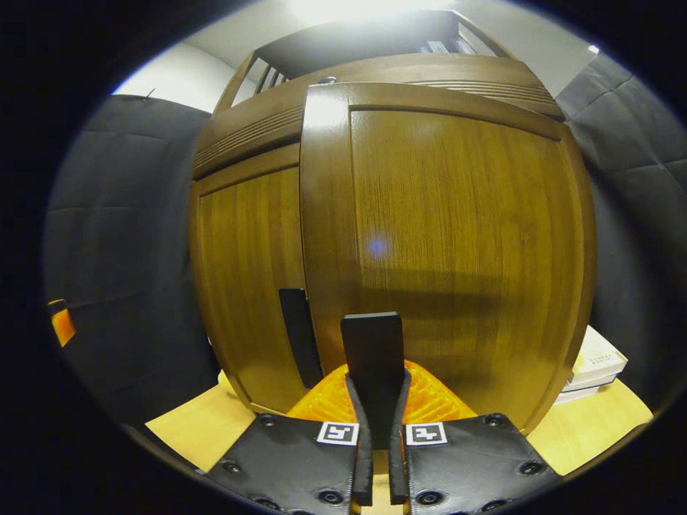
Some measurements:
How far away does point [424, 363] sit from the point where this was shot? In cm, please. About 14.0 cm.
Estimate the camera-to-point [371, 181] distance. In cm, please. It's roughly 13.9 cm from the lens.
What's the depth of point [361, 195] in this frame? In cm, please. It's roughly 14.1 cm from the lens.
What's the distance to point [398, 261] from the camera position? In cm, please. The depth is 14.1 cm.
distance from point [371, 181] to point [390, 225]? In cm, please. roughly 3.5 cm
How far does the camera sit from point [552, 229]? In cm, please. Maybe 11.3 cm.
